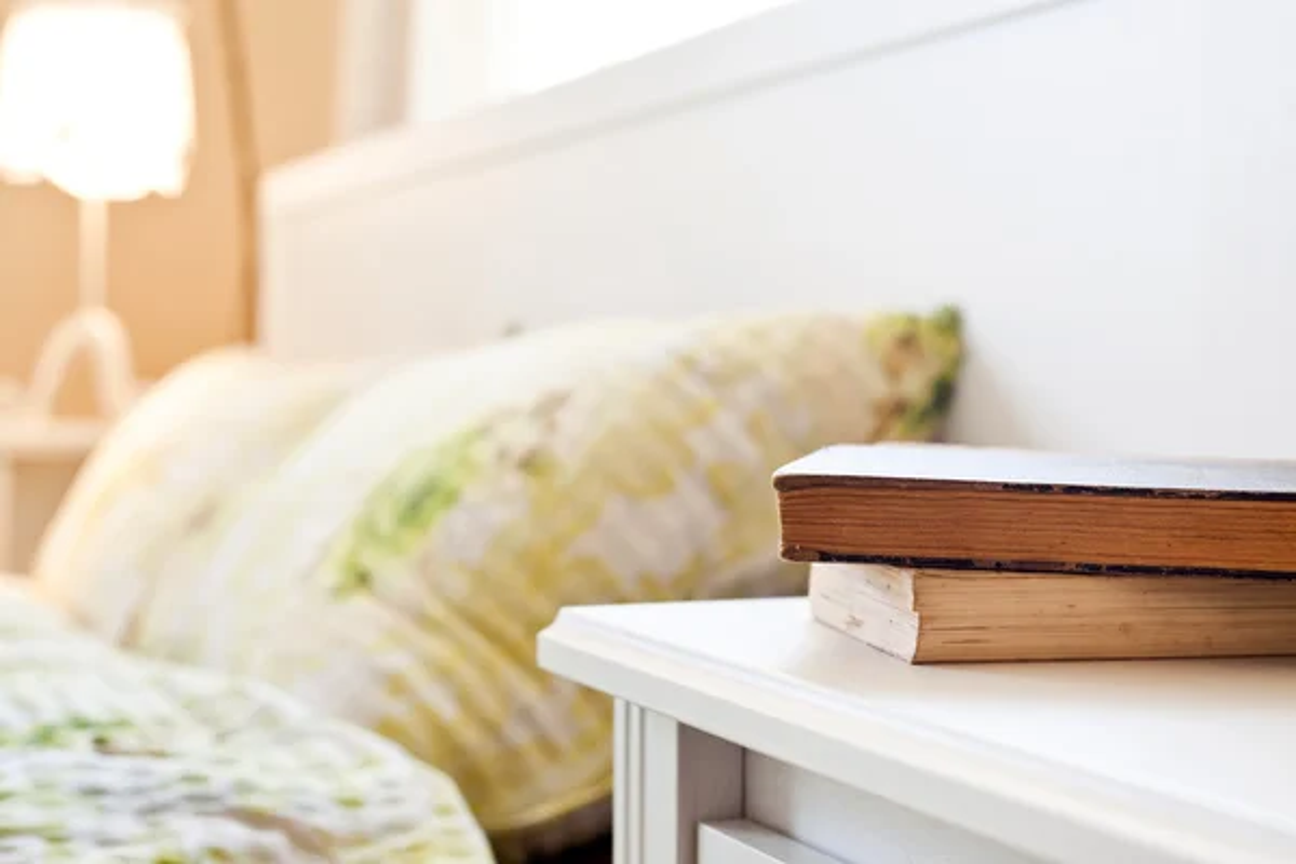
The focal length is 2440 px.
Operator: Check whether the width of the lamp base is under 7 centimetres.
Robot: No
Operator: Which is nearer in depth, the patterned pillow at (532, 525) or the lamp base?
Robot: The patterned pillow
